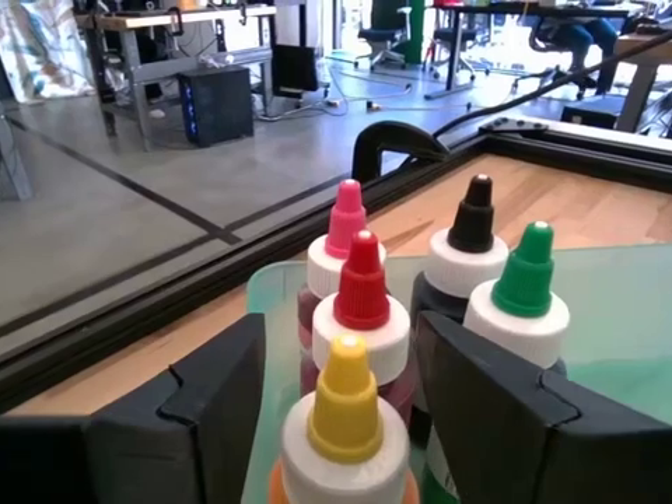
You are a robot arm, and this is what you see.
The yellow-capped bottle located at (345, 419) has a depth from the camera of 9 cm.
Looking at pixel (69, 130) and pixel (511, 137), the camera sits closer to pixel (511, 137).
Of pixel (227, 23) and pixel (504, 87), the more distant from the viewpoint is pixel (504, 87).
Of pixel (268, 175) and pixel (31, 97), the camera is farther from pixel (31, 97).
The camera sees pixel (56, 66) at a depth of 371 cm.
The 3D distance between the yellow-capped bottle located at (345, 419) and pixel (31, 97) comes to 462 cm.
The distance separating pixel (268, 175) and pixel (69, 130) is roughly 198 cm.
